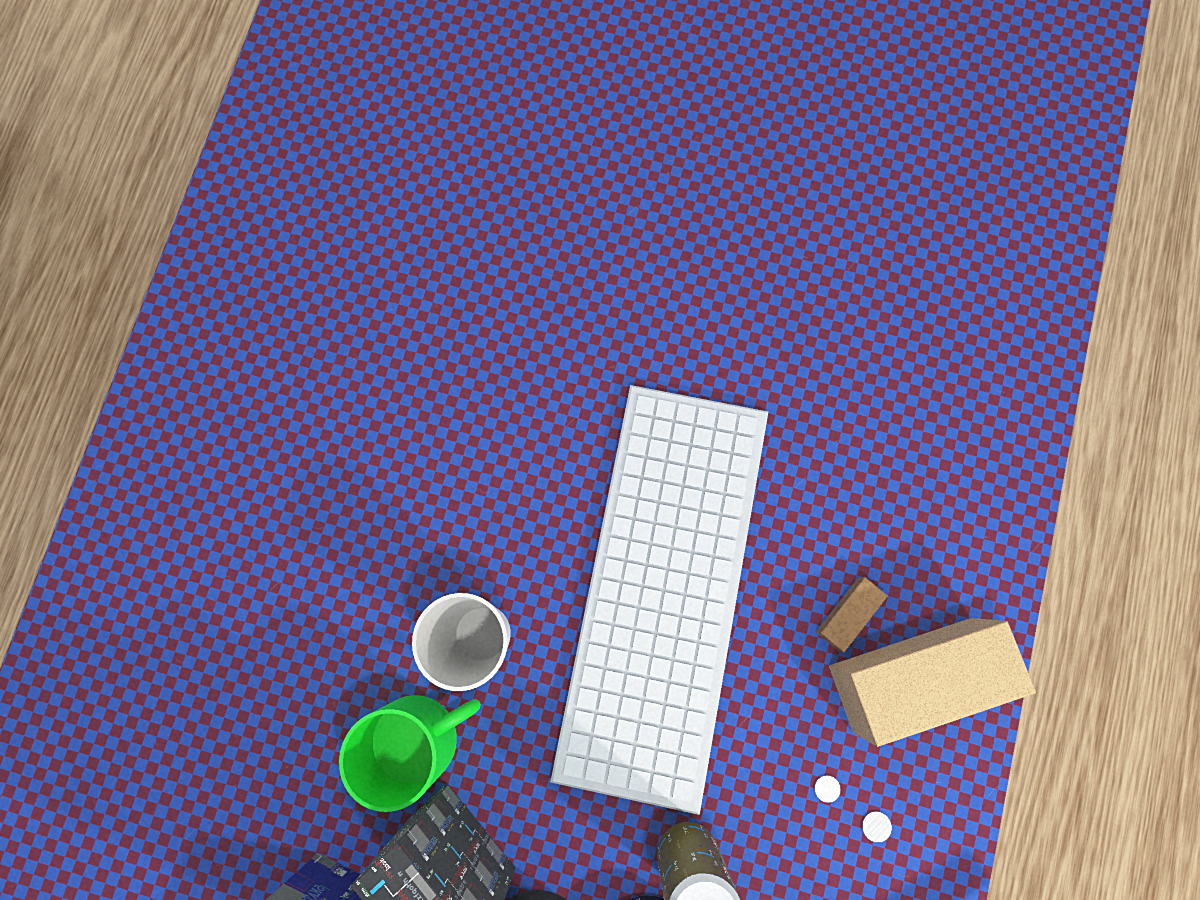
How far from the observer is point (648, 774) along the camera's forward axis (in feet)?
2.234

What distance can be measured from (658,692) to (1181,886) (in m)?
1.270

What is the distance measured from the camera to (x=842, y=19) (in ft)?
2.685

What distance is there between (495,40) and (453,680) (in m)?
0.632

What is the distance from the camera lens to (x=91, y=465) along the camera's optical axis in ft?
2.464

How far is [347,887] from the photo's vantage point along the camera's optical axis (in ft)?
2.148

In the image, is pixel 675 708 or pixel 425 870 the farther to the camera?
pixel 675 708

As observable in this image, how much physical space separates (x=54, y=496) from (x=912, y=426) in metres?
1.524

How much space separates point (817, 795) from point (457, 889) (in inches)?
12.46

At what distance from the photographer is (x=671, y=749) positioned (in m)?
0.684

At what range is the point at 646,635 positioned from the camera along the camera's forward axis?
70.1 cm

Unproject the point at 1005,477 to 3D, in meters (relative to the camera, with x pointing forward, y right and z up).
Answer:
(0.736, 0.374, -0.025)

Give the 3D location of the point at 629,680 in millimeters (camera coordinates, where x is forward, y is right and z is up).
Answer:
(694, 26, -200)

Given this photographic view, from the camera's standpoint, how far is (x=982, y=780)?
692mm

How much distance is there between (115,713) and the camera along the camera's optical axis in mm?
712

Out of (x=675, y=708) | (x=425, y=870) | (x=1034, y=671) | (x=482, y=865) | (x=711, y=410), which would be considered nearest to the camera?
(x=425, y=870)

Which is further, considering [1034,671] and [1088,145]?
[1034,671]
